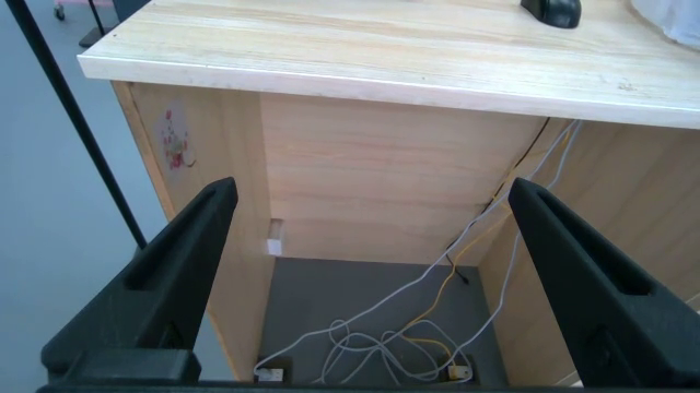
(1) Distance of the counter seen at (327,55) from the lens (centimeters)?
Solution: 30.5 cm
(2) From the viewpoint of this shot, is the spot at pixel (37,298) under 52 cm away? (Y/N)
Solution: N
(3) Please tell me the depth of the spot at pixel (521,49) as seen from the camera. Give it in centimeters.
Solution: 35.7 cm
